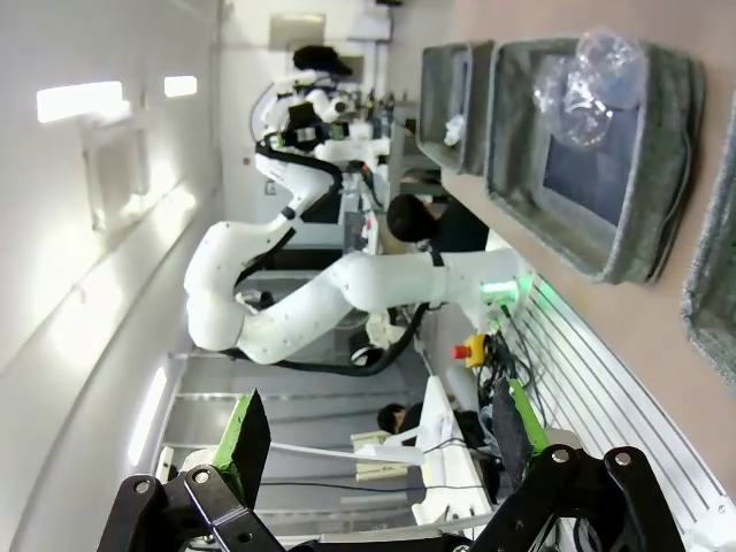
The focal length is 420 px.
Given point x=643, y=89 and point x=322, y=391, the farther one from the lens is point x=322, y=391.
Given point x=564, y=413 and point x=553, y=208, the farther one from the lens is point x=564, y=413.
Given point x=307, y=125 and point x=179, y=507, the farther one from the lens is point x=307, y=125.
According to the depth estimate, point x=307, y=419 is 354 cm from the camera.
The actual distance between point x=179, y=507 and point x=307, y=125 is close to 76 cm.
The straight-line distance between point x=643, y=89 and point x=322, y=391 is 384 cm.
